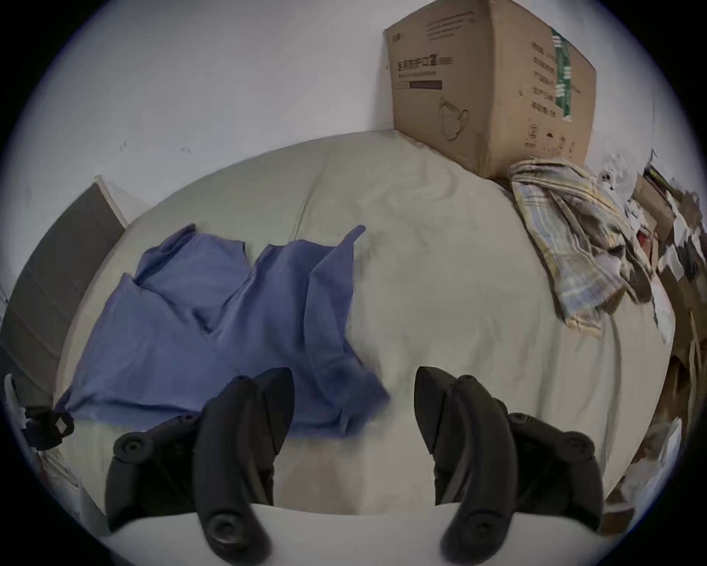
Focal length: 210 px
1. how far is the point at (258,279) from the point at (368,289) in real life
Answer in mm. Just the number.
122
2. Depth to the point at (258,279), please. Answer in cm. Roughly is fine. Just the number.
22
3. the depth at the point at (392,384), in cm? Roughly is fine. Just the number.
15
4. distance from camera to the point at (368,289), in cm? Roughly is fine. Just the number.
21
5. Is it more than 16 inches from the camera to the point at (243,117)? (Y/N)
Y
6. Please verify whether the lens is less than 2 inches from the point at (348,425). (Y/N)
N
